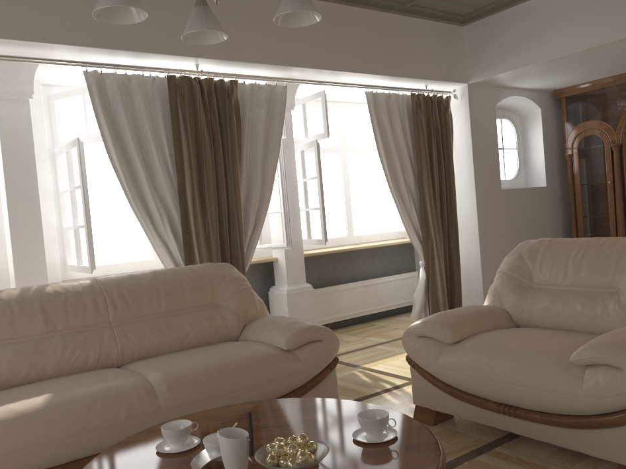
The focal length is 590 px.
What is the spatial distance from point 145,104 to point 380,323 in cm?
319

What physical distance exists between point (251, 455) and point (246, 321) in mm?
1879

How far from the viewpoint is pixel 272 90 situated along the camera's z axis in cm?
466

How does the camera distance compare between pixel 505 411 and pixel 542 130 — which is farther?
pixel 542 130

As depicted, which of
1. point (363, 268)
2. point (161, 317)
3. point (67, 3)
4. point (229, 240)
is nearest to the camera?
point (161, 317)

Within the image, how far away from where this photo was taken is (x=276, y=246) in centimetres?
497

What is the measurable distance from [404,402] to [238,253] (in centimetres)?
163

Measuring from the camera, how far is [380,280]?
20.0 ft

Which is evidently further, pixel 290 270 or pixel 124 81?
pixel 290 270

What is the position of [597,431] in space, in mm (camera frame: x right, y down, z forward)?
(1129, 782, 2319)

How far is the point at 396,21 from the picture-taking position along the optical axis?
521cm

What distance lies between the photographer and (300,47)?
4596mm

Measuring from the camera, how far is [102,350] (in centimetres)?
298

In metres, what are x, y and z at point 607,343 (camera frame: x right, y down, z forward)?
(1.15, 0.43, 2.28)

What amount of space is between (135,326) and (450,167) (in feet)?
11.9

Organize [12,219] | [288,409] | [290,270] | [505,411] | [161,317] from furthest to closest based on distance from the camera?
[290,270]
[12,219]
[161,317]
[505,411]
[288,409]

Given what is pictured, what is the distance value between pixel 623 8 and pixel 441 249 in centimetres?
243

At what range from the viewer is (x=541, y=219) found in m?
6.42

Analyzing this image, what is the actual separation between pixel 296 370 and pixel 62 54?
2.50 metres

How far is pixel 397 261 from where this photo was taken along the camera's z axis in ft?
20.9

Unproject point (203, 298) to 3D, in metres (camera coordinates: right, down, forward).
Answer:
(-0.64, 0.38, 3.43)

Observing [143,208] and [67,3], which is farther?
[143,208]

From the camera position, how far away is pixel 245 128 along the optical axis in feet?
14.7
